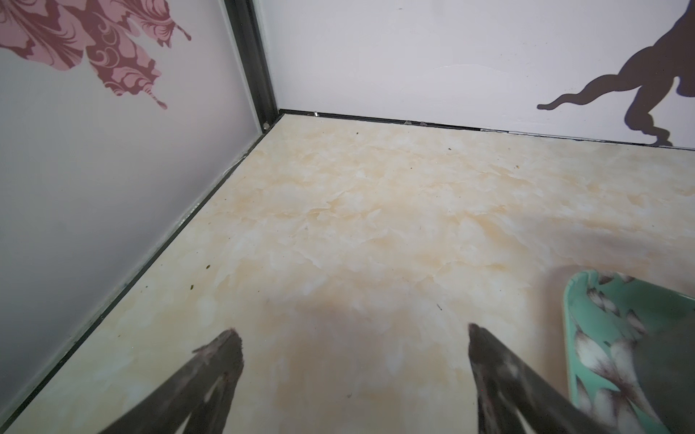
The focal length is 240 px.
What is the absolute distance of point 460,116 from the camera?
411mm

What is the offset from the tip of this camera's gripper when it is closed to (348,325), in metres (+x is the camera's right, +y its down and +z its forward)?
(-0.002, 0.032, 0.089)

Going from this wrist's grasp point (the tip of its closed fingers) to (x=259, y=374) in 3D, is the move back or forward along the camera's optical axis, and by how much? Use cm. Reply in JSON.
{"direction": "forward", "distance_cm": 6.9}

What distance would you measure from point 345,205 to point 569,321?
208 mm

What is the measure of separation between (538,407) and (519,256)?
0.633ft

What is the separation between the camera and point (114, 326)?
18.6 cm

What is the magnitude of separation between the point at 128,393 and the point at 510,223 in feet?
1.10

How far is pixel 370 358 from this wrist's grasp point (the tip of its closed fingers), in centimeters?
8.9

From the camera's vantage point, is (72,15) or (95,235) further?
(95,235)

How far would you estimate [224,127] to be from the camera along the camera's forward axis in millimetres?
375

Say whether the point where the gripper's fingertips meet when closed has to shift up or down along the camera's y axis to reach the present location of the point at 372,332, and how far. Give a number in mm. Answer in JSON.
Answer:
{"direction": "down", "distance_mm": 36}

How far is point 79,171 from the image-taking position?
21.9cm

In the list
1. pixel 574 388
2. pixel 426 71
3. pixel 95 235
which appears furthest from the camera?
pixel 426 71

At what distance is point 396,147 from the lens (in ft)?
1.14

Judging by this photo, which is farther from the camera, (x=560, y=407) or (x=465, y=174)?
(x=465, y=174)

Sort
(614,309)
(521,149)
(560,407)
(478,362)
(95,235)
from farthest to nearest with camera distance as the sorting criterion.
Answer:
1. (521,149)
2. (95,235)
3. (614,309)
4. (478,362)
5. (560,407)

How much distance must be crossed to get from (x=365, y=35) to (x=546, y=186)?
319 millimetres

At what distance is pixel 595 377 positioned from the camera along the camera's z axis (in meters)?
0.16

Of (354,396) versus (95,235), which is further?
(95,235)

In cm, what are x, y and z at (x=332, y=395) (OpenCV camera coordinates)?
(-1.2, 11.2, 15.6)

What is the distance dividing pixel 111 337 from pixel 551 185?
1.458ft

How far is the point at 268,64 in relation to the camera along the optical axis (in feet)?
1.38

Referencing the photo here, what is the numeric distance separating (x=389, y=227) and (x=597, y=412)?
7.06 inches

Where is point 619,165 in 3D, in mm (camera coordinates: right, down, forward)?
(347, -52, 313)

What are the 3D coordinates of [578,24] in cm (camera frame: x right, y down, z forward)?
(29.5, -22.5, 31.5)

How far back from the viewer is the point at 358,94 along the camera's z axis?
0.43 metres

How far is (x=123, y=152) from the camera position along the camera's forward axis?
0.25m
